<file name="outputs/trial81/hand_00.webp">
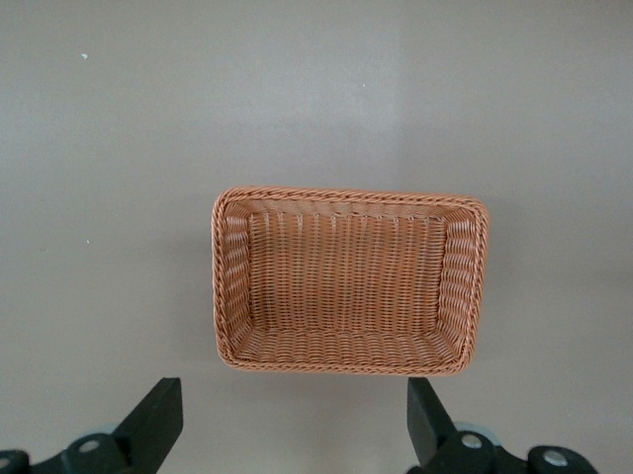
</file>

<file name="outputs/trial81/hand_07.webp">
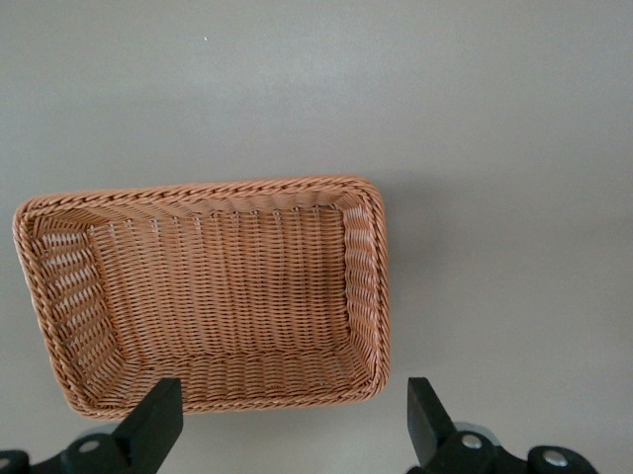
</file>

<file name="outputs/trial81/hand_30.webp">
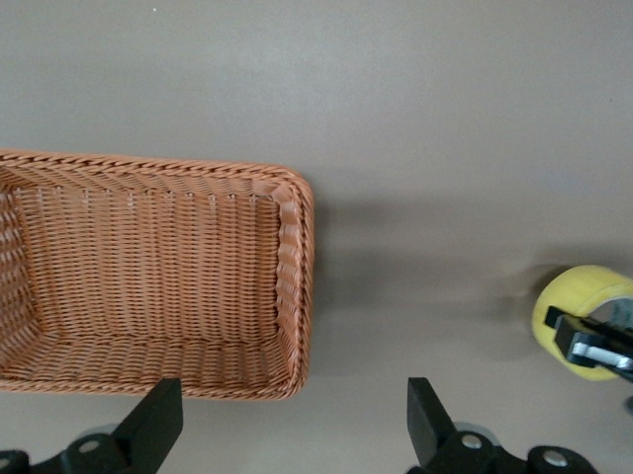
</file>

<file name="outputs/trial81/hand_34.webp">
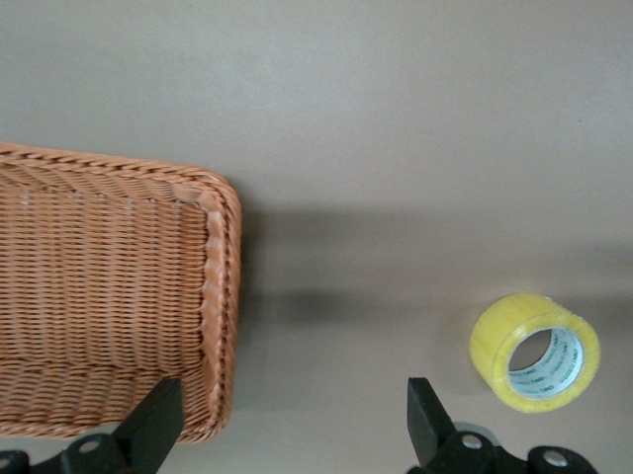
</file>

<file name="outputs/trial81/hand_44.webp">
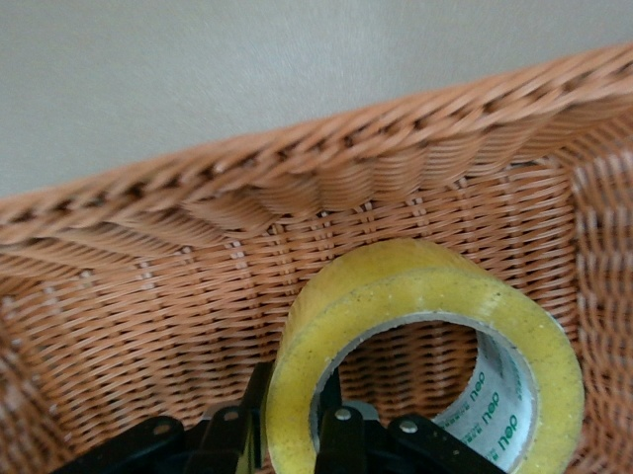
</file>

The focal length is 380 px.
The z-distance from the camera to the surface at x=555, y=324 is twelve centimetres.
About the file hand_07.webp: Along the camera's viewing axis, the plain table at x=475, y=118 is thirty-nine centimetres out.
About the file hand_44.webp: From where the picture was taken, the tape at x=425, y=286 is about twelve centimetres away.
